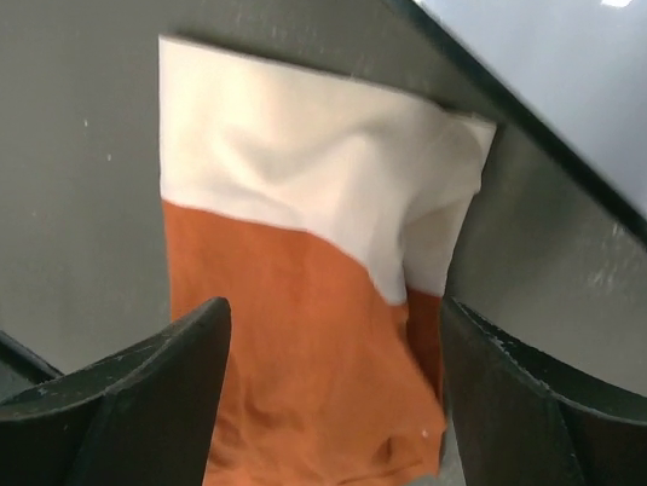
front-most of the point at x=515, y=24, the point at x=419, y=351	the point at x=515, y=24
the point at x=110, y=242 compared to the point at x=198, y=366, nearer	the point at x=198, y=366
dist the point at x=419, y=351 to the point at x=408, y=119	4 inches
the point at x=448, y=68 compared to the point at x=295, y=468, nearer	the point at x=448, y=68
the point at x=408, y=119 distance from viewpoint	7 inches
